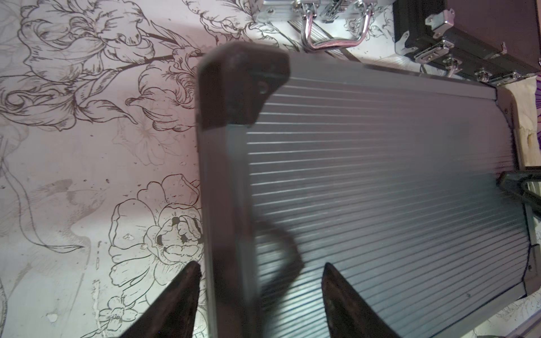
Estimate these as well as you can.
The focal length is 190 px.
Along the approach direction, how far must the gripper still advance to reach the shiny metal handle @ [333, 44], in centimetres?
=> In the pointing direction, the distance still to close between the jaws and the shiny metal handle @ [333, 44] is 21.7 centimetres.
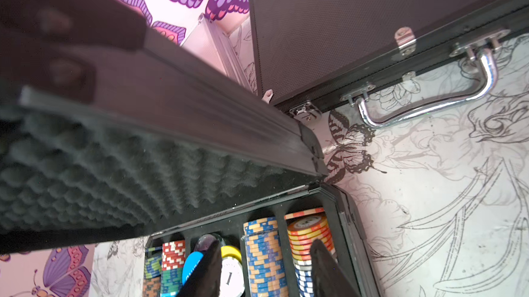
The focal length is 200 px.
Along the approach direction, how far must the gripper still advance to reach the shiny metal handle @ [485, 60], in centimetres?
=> In the pointing direction, the distance still to close between the jaws and the shiny metal handle @ [485, 60] is 10.8 centimetres.
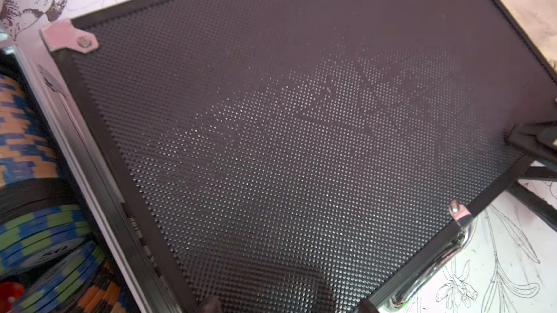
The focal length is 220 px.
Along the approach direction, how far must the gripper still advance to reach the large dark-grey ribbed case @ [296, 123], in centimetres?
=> In the pointing direction, the distance still to close between the jaws and the large dark-grey ribbed case @ [296, 123] is 6.2 centimetres.
